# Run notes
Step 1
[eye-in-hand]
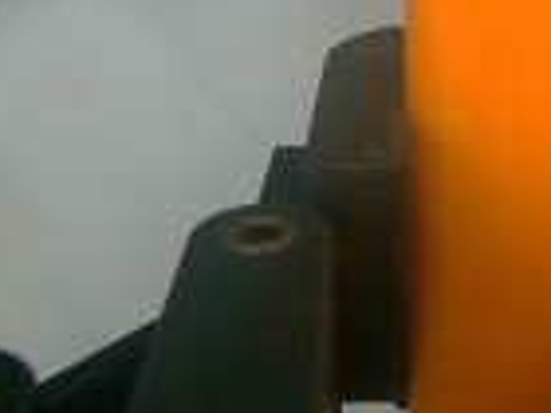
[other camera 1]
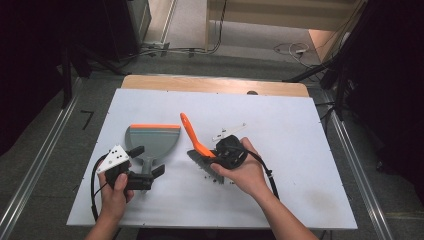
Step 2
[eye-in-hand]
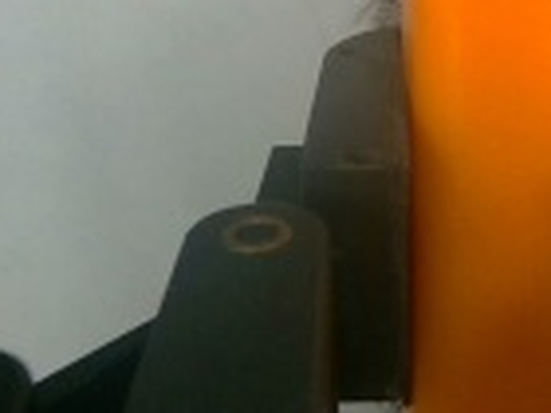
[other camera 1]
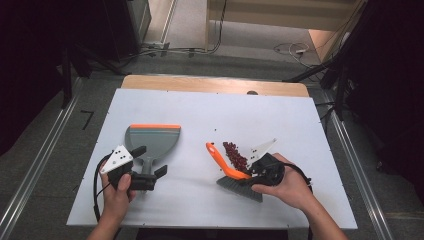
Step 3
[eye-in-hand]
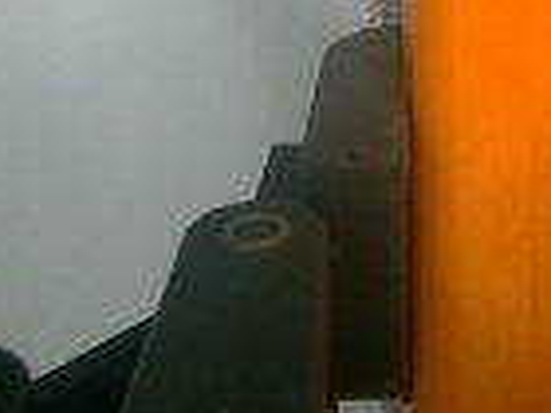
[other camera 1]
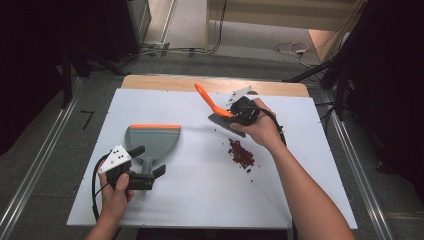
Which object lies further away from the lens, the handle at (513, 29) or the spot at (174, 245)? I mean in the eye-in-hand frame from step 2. spot at (174, 245)
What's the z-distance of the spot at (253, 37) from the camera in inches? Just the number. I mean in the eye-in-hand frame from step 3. 7.6
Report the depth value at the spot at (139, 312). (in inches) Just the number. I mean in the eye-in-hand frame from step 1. 8.0
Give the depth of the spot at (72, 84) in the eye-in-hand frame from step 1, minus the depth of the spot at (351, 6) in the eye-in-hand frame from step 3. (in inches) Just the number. 1.3
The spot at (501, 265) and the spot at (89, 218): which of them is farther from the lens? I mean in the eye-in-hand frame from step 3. spot at (89, 218)
